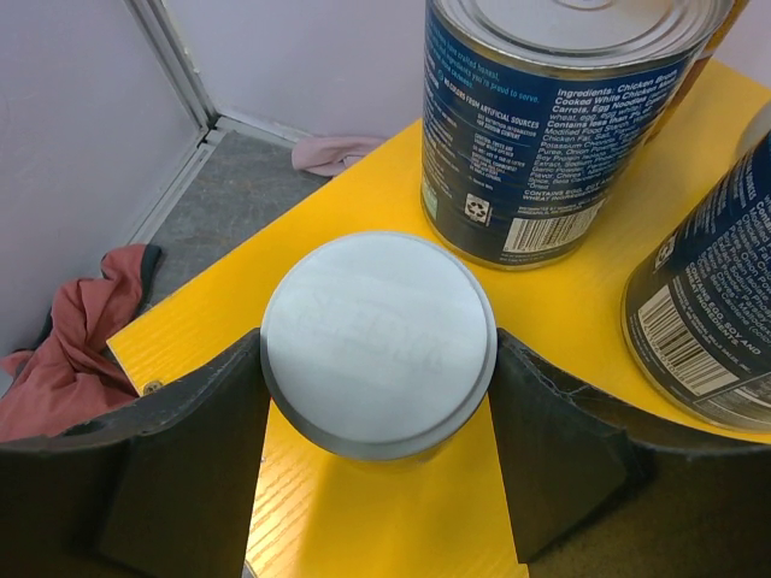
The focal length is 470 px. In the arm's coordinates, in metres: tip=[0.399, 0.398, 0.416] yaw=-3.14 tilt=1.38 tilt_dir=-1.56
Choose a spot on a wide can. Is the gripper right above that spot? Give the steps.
Wide can: at (547, 90)
Spot straight below the gripper: (379, 343)
Gap right in the picture ≈ 0.048 m
Gap up in the picture ≈ 0.049 m
Picture right, in the arm's axes = (cos(yaw), sin(yaw)) = (cos(-3.14), sin(-3.14)) = (-1.000, -0.002)
Picture up, in the arm's axes = (-sin(yaw), cos(yaw)) = (0.002, -1.000)
Move = gap right × picture right + gap up × picture up = 0.048 × (-1.000, -0.002) + 0.049 × (0.002, -1.000) = (-0.048, -0.049) m
Target = tip + move = (0.399, 0.398) + (-0.048, -0.049) = (0.351, 0.349) m
Distance to move = √((-0.048)² + (-0.049)²) = 0.069 m
Lined up (within 0.02 m)? 0.069 ≥ 0.02, so no
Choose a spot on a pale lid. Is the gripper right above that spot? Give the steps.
Pale lid: at (378, 342)
Spot straight below the gripper: (379, 343)
Gap right in the picture ≈ 0.001 m
Gap up in the picture ≈ -0.009 m
Picture right, in the arm's axes = (cos(yaw), sin(yaw)) = (cos(-3.14), sin(-3.14)) = (-1.000, -0.002)
Picture up, in the arm's axes = (-sin(yaw), cos(yaw)) = (0.002, -1.000)
Move = gap right × picture right + gap up × picture up = 0.001 × (-1.000, -0.002) + (-0.009) × (0.002, -1.000) = (-0.001, 0.009) m
Target = tip + move = (0.399, 0.398) + (-0.001, 0.009) = (0.398, 0.407) m
Distance to move = √((-0.001)² + 0.009²) = 0.009 m
Lined up (within 0.02 m)? 0.009 < 0.02, so yes
